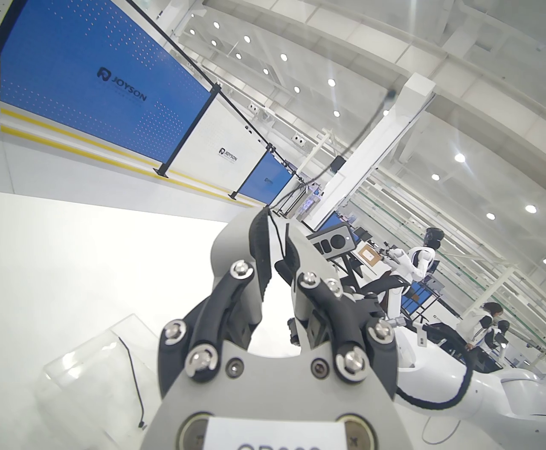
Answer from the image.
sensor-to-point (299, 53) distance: 487 centimeters.
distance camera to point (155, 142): 201 centimeters.
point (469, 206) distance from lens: 476 centimeters.
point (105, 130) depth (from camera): 162 centimeters.
